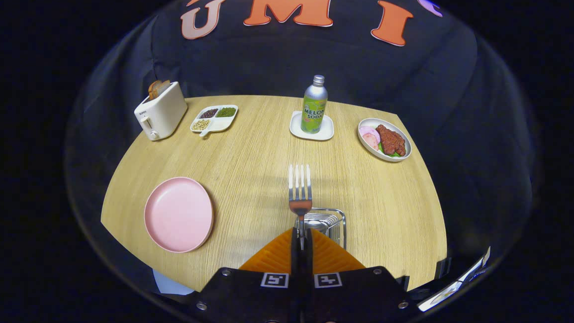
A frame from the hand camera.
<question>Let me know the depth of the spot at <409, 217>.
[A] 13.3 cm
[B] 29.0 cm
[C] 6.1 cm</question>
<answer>B</answer>
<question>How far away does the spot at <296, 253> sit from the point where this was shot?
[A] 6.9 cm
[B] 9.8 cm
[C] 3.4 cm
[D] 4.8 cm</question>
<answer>B</answer>
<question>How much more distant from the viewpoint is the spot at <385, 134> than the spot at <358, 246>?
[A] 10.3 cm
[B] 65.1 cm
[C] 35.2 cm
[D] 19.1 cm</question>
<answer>D</answer>
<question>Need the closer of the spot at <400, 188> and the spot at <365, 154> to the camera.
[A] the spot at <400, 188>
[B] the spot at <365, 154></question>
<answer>A</answer>
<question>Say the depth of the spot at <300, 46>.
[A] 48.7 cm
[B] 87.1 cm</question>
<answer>A</answer>
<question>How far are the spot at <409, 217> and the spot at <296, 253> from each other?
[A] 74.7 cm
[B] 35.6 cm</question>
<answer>B</answer>
